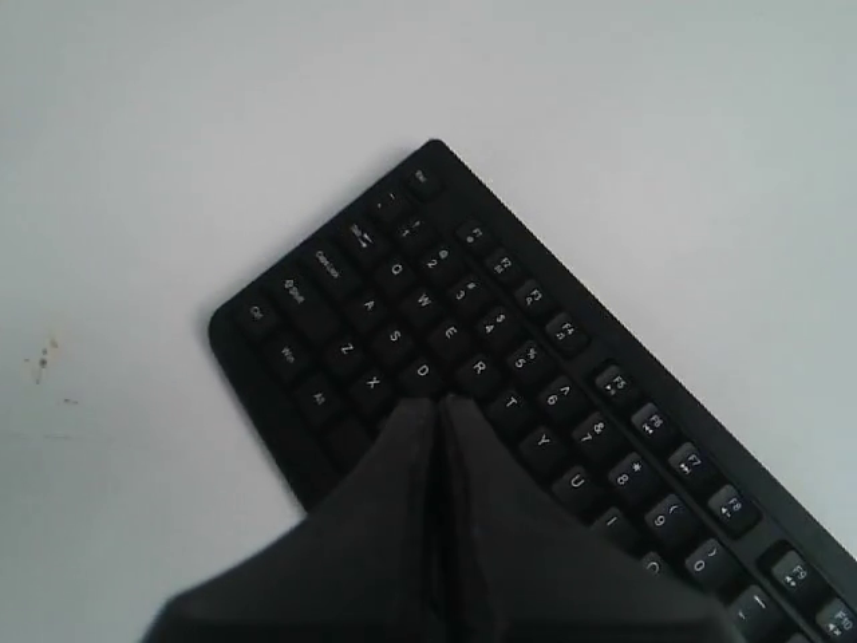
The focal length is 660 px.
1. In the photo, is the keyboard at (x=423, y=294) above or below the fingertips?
above
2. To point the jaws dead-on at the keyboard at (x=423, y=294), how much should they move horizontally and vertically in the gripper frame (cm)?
0.1 cm left, 2.5 cm down
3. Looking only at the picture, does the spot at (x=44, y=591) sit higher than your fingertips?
no
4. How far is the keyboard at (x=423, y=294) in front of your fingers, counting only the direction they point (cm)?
16.6 cm
